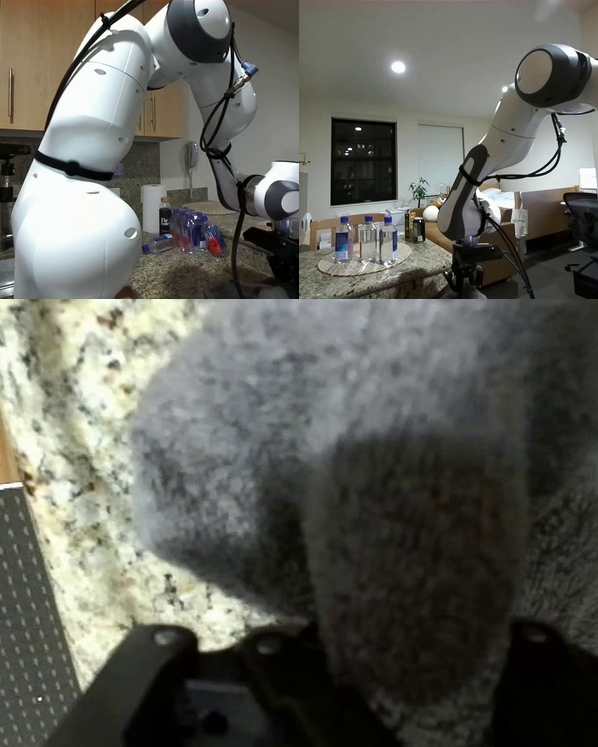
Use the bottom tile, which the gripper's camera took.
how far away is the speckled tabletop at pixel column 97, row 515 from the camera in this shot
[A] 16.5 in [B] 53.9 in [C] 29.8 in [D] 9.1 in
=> [D] 9.1 in
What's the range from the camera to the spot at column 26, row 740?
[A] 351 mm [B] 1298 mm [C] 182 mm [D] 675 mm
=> [B] 1298 mm
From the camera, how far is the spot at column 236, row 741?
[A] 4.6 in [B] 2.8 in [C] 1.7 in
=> [A] 4.6 in
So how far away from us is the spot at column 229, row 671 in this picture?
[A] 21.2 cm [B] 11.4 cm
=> [B] 11.4 cm
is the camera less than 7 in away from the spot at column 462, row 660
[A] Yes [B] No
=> [A] Yes
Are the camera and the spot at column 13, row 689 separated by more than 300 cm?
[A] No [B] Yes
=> [A] No
